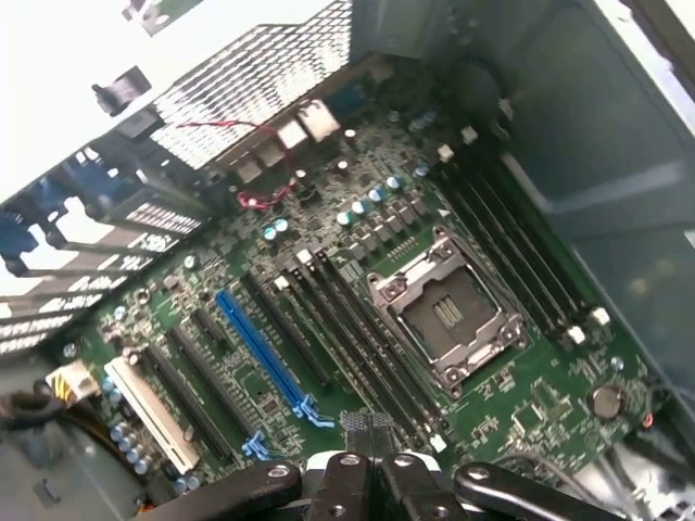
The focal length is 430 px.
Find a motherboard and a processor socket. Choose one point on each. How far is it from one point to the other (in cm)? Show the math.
Motherboard: at (402, 292), depth: about 28.7 cm
Processor socket: at (457, 315), depth: about 29.3 cm
Difference across the image: about 4.2 cm
Depth difference = 29.3 - 28.7 = 0.6 cm
Straight-line distance = sqrt(difference across the image^2 + depth difference^2) = sqrt(4.2^2 + 0.6^2) = 4.2 cm
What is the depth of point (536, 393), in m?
0.295
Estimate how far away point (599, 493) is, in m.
0.313
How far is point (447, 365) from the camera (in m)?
0.289
